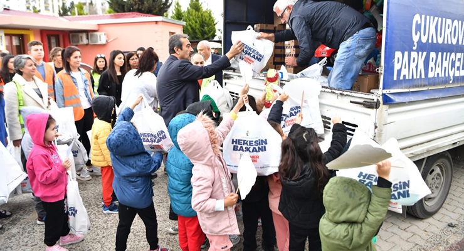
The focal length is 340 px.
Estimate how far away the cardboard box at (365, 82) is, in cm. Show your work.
Edges: (352, 86), (378, 86)
Actual span ~ 23.9 cm
Span in pixels = 378 - 352 = 26 px
Depth = focal length * actual span / span in pixels = 340 * 23.9 / 26 = 312.5 cm
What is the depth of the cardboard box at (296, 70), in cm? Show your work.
Edges: (285, 67), (305, 68)
Actual span ~ 24.1 cm
Span in pixels = sqrt((305 - 285)**2 + (68 - 67)**2) = 20 px
Depth = focal length * actual span / span in pixels = 340 * 24.1 / 20 = 409.7 cm
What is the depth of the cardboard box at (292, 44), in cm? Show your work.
Edges: (284, 44), (298, 44)
Actual span ~ 17.1 cm
Span in pixels = 298 - 284 = 14 px
Depth = focal length * actual span / span in pixels = 340 * 17.1 / 14 = 415.3 cm
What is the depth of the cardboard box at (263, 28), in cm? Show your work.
Edges: (253, 27), (274, 28)
Actual span ~ 27.8 cm
Span in pixels = sqrt((274 - 253)**2 + (28 - 27)**2) = 21 px
Depth = focal length * actual span / span in pixels = 340 * 27.8 / 21 = 450.1 cm
